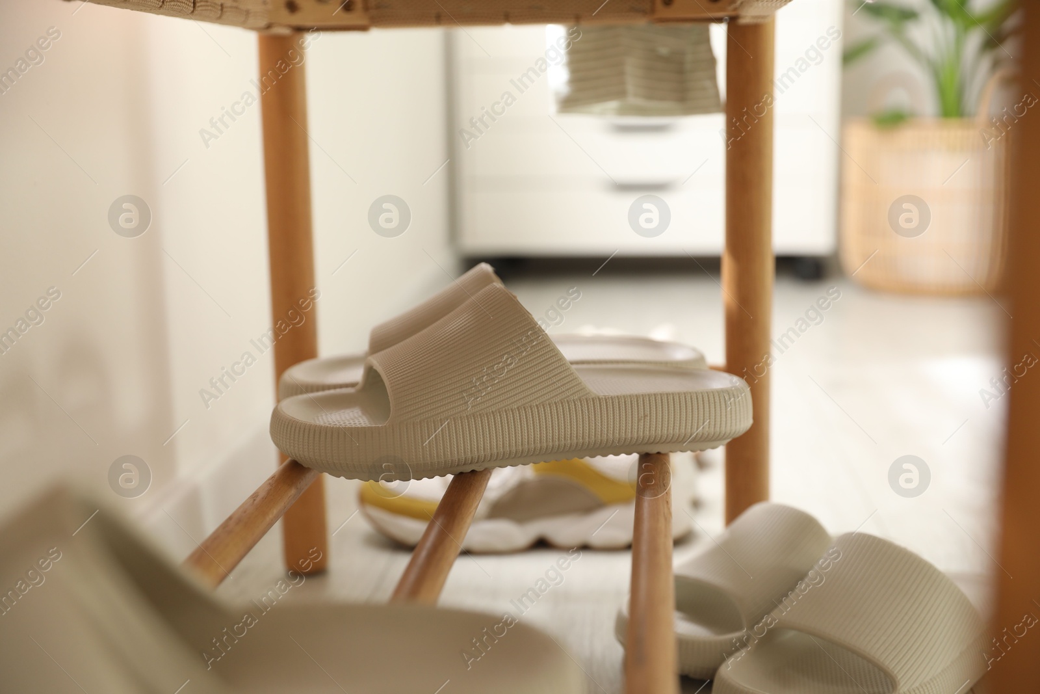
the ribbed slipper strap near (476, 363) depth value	82.2 centimeters
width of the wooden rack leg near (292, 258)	3.0 centimeters
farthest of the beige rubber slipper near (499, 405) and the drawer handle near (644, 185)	the drawer handle
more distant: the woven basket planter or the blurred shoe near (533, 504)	the woven basket planter
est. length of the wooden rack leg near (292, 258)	38.6 centimeters
